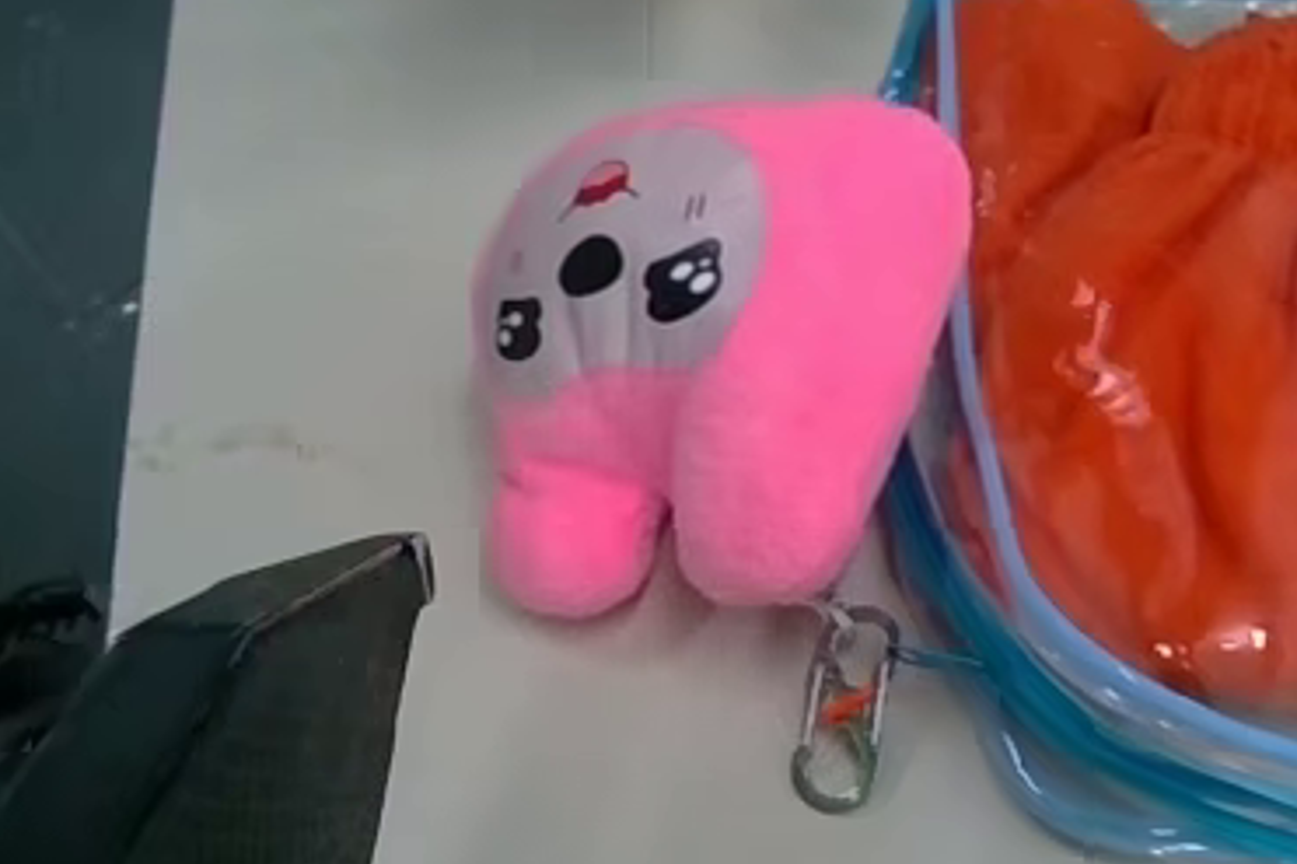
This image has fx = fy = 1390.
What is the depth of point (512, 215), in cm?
24.9
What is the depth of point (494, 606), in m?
0.245
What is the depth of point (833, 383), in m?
0.213
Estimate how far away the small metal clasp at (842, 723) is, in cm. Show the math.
Real size ≈ 3.5 cm
Endpoints: (827, 808), (864, 605)
Apparent size = √((864 − 827)² + (808 − 605)²) = 206 px
Distance = focal length × real size ÷ apparent size = 1390 × 3.5 ÷ 206 = 23.6 cm
